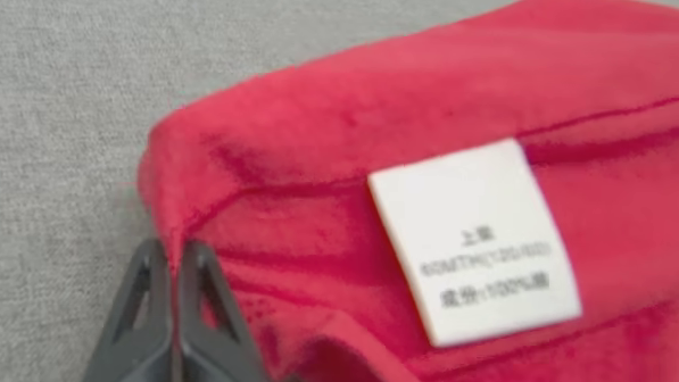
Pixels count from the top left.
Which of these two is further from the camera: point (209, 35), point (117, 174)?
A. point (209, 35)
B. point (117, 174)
A. point (209, 35)

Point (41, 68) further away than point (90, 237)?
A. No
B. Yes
B. Yes

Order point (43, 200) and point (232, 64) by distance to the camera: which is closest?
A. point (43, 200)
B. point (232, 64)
A. point (43, 200)

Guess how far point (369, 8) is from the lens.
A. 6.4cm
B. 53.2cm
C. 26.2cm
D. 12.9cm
C. 26.2cm

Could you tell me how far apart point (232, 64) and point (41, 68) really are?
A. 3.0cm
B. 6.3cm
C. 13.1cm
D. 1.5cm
B. 6.3cm

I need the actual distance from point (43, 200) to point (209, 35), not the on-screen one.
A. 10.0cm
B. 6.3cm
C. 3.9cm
A. 10.0cm

